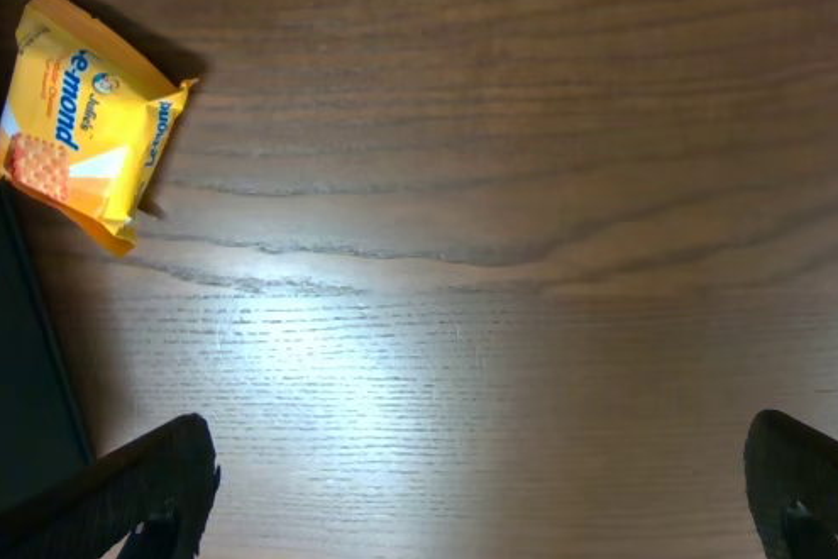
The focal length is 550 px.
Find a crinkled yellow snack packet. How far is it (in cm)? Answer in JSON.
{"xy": [93, 104], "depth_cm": 19.6}
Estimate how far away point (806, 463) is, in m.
0.08
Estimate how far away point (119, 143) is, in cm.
20.1
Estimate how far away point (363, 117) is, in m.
0.22
